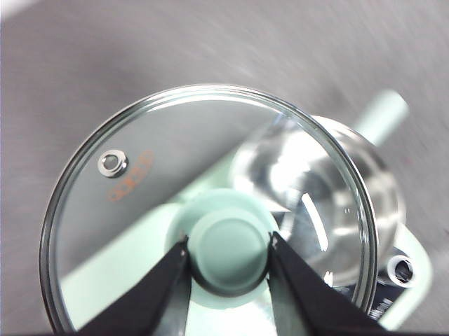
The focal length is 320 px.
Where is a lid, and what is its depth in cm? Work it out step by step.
Position in the image: (211, 164)
Endpoints: (47, 210), (372, 210)
Size in pixels = 372 - 47 = 325 px
True size ≈ 15.2 cm
Depth = focal length · true size / size in pixels = 320 · 15.2 / 325 = 15.0 cm
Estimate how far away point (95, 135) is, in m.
0.148
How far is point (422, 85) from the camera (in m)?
0.496
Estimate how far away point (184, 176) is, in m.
0.151
